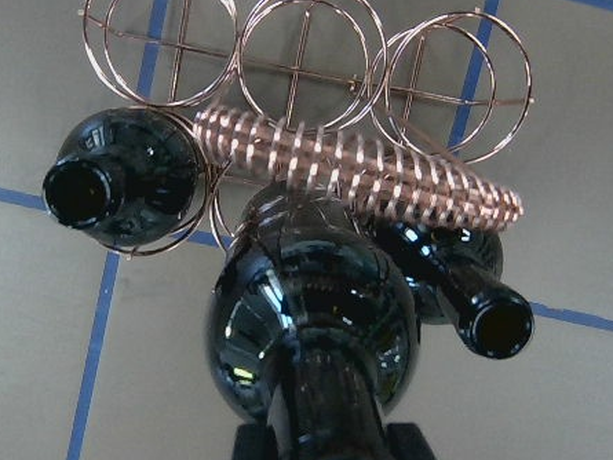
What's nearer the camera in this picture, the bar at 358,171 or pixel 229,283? the bar at 358,171
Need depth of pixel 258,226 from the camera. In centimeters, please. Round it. 24 cm
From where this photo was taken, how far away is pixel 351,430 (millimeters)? 133 mm
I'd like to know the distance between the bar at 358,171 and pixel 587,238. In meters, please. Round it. 0.41 m
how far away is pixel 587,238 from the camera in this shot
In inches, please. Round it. 20 in
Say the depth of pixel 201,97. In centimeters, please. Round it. 45 cm
